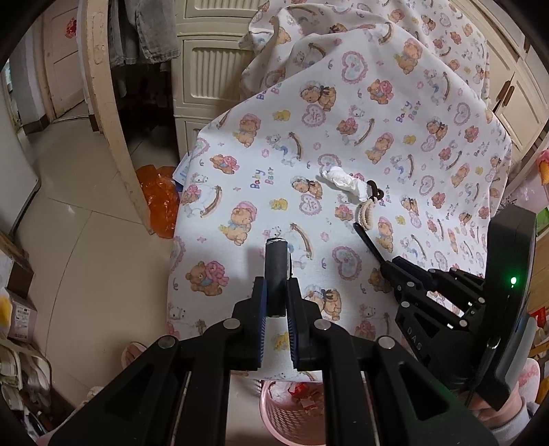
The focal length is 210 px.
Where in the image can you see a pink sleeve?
(517, 428)

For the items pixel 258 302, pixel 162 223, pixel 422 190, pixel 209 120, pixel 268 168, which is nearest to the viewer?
pixel 258 302

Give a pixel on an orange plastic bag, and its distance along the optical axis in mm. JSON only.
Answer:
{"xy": [160, 199], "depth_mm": 556}

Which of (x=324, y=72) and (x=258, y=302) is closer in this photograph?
(x=258, y=302)

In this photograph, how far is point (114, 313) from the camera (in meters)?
0.450

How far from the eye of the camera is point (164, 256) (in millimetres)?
590

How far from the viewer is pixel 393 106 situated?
18.2 centimetres

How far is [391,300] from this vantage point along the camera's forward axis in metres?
0.182

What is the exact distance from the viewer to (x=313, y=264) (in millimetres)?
187

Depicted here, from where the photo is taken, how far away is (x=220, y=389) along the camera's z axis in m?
0.047

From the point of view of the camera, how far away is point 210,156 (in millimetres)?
221

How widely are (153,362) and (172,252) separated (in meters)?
0.124

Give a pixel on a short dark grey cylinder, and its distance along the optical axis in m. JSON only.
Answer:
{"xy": [276, 264], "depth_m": 0.130}

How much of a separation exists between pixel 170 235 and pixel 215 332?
61.7 centimetres

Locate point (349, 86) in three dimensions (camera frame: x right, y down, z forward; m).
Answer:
(0.077, -0.144, 0.168)

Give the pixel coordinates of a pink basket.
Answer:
(292, 415)

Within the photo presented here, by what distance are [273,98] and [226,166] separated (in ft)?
0.299

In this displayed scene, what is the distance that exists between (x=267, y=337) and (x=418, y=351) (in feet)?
0.360

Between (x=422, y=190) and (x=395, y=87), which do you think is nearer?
(x=395, y=87)

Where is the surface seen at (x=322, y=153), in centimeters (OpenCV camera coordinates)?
(6.0, -9.2, 24.2)

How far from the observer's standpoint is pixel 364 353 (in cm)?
6.5
